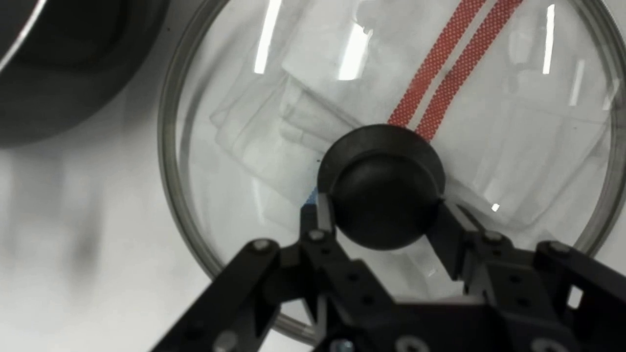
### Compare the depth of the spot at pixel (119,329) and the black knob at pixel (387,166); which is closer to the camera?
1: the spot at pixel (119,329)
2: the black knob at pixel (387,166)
2

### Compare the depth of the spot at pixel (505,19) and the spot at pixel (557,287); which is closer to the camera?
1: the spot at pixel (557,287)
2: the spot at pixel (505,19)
1

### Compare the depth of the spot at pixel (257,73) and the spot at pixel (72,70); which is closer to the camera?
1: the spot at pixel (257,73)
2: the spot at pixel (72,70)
2

